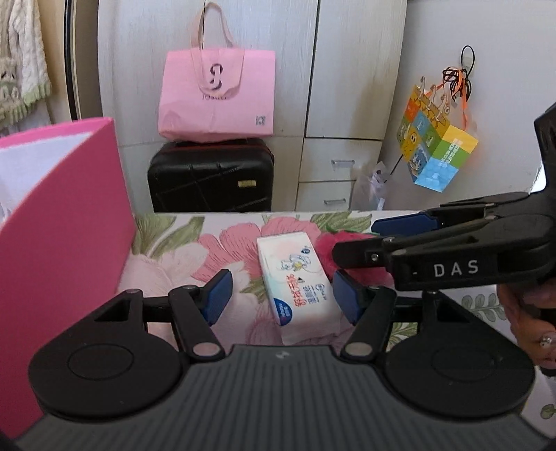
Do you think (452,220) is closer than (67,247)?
No

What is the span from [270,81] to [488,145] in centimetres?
59.7

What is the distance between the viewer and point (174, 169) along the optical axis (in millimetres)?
629

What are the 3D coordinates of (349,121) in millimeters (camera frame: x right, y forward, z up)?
(253, 894, 342)

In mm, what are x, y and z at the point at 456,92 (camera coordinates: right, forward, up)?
(467, 515, 323)

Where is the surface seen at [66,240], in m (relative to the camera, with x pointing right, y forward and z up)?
(-0.114, 0.103, -0.014)

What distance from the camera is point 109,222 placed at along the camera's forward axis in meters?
0.160

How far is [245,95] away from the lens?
640mm

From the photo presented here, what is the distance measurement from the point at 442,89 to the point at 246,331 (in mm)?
750

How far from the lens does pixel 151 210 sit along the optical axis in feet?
3.012

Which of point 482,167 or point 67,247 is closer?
point 67,247

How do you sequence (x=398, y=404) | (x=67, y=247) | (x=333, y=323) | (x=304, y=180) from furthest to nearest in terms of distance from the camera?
(x=304, y=180) > (x=333, y=323) > (x=67, y=247) > (x=398, y=404)

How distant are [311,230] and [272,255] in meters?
0.071

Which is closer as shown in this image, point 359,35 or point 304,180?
point 359,35

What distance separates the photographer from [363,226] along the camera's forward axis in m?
0.263

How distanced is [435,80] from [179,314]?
812 millimetres

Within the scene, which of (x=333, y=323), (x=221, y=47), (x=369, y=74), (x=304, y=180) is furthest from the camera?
(x=304, y=180)

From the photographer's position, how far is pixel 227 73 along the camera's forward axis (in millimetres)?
619

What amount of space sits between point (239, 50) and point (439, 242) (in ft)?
2.345

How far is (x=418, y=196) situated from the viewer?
2.578 ft

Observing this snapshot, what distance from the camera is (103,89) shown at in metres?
0.614

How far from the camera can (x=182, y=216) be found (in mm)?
244

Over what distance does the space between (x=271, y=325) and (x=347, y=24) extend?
89.2 centimetres
